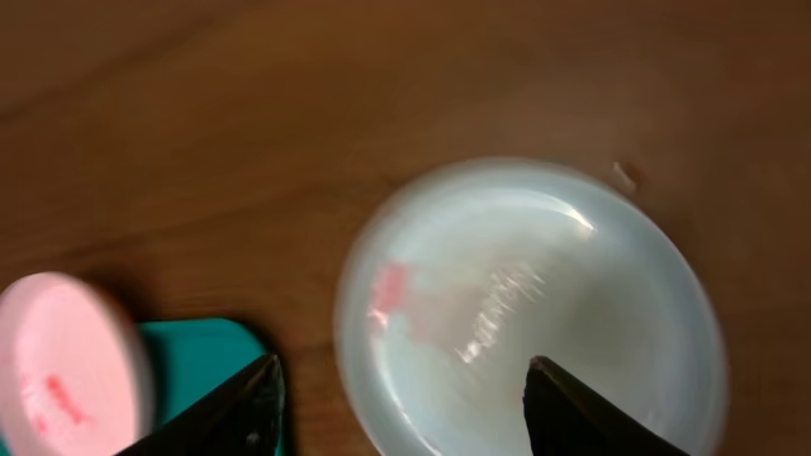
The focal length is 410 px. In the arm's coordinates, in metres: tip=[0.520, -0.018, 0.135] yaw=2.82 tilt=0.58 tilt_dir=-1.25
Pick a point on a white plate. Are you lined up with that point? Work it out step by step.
White plate: at (511, 267)
Spot straight below the gripper: (496, 297)
Error right in the image: about 0.008 m
Error up in the image: about 0.016 m
Image right, in the arm's axes = (cos(yaw), sin(yaw)) = (cos(2.82), sin(2.82)) = (-0.949, 0.316)
Image up, in the arm's axes = (-sin(yaw), cos(yaw)) = (-0.316, -0.949)
Move = error right * image right + error up * image up = 0.008 * (-0.949, 0.316) + 0.016 * (-0.316, -0.949) = (-0.013, -0.013) m
New position = tip + move = (0.520, -0.018) + (-0.013, -0.013) = (0.507, -0.031) m
Length of the move = sqrt((-0.013)^2 + (-0.013)^2) = 0.018 m
Lined up (within 0.02 m)? 0.018 < 0.02, so yes
